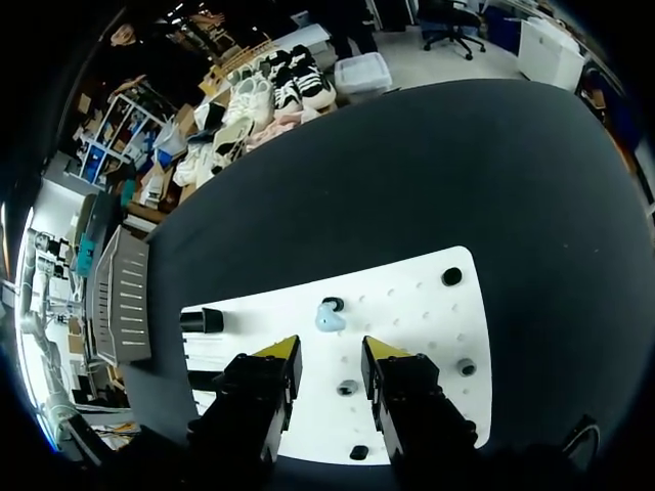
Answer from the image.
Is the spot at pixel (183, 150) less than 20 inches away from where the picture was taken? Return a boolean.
false
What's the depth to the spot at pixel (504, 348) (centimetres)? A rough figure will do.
about 11 centimetres
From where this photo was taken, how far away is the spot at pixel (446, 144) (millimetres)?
about 153 millimetres
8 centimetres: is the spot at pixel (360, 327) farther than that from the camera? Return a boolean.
true
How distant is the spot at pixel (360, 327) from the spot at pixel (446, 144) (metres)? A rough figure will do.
about 0.17 metres
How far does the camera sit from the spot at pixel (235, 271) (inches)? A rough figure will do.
about 8 inches
